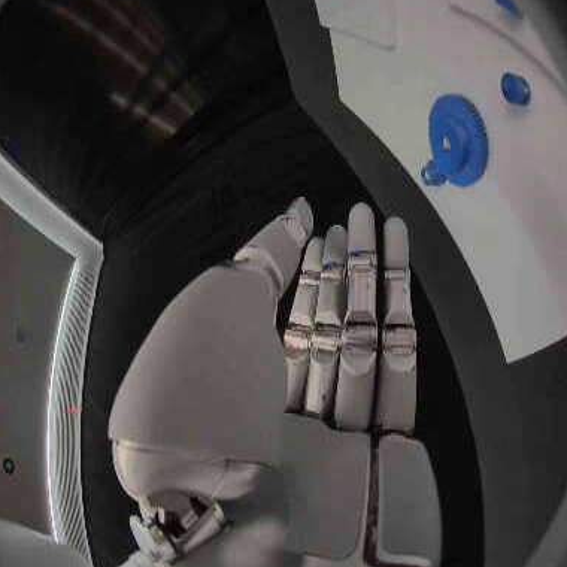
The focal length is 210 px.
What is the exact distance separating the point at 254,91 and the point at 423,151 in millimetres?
1195

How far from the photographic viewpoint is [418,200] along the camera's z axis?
0.720 feet

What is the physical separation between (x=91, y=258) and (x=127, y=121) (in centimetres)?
87.7

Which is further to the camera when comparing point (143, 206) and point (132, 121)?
point (143, 206)

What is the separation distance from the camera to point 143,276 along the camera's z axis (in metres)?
1.029

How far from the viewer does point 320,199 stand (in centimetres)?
86.3

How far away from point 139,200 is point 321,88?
1.395 meters

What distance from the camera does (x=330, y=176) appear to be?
885mm

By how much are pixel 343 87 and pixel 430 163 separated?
0.208 meters

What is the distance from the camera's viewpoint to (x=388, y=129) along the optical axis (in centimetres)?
20.8

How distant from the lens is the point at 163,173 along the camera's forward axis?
3.769ft

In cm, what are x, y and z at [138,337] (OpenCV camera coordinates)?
(-79.8, 23.7, 92.1)

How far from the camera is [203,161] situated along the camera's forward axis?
114.4 centimetres

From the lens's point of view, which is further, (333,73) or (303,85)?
(303,85)

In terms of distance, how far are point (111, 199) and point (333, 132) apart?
1500 mm

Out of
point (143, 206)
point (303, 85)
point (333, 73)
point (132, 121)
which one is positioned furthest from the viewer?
point (143, 206)

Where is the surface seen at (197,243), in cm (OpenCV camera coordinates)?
(-43.6, -16.6, 97.5)

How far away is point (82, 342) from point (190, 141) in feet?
4.394

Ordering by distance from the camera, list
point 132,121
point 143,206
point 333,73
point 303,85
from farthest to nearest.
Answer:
point 143,206, point 132,121, point 303,85, point 333,73

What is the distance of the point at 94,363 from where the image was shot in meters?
0.968

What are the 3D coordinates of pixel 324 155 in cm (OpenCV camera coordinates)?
(20.8, -50.1, 92.6)

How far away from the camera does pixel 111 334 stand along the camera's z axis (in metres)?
0.990

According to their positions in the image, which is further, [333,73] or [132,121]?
[132,121]
